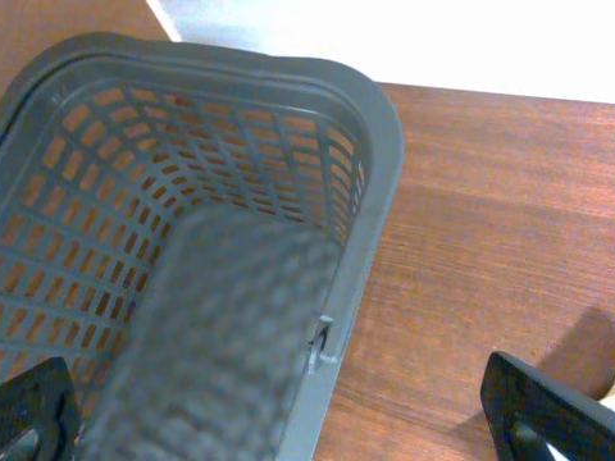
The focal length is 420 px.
Camera distance of the spot at [250, 215]? That's 52.3 centimeters.
Next, the distance between the spot at [250, 215] and the spot at [364, 409]. They're about 26.0 centimeters apart.
Determine the distance from the spot at [524, 354] to the spot at [86, 331]. Roughly 46.3 centimeters.
quick q: the spot at [524, 354] under 30 centimeters from the cam? no
Tell me how far into the scene the spot at [122, 259] sits, measured from the camera. Roughly 45.5 centimeters.
What depth does the camera see the spot at [424, 400] at? It's 44.8 centimeters away.
